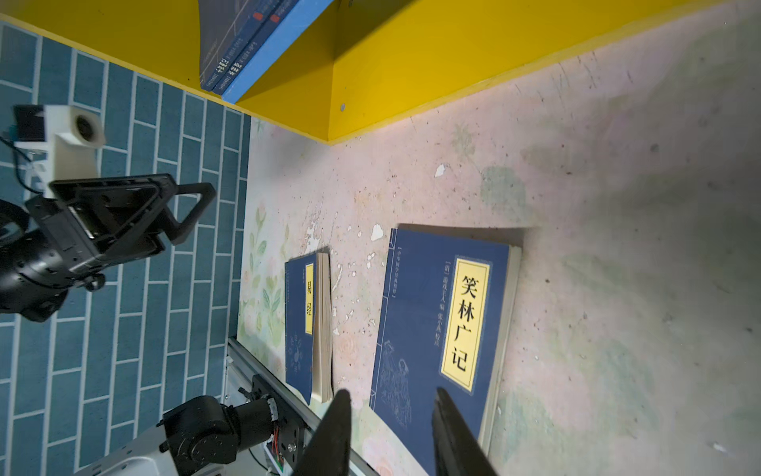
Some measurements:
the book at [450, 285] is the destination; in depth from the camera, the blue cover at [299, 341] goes closer
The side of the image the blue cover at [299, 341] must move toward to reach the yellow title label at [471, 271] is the right.
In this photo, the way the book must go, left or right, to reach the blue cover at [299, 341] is left.
